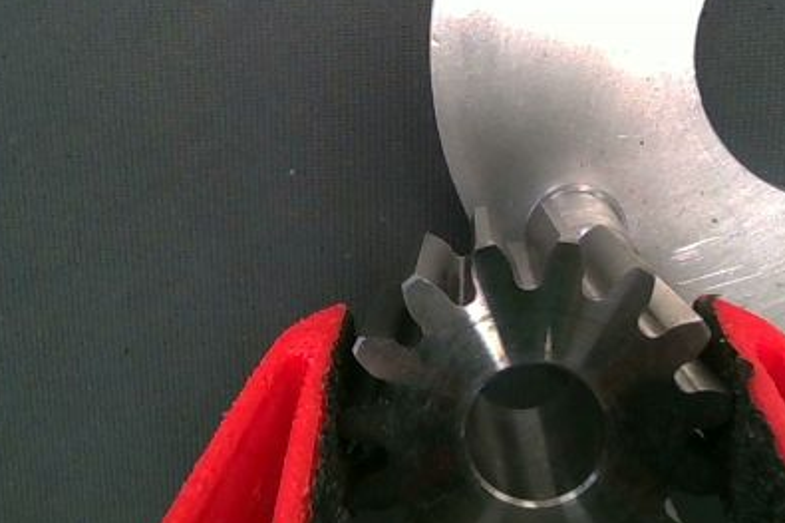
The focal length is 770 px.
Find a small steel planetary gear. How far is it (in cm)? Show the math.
Location: (549, 404)
Opposite edges: (384, 472), (700, 351)
Span in the image = √((700 - 384)² + (472 - 351)²) = 338 px
Real span ≈ 3.6 cm
Distance = focal length · real span / span in the image = 770 · 3.6 / 338 = 8.2 cm
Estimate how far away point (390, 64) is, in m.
0.133
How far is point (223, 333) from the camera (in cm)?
14.3
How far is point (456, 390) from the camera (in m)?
0.081
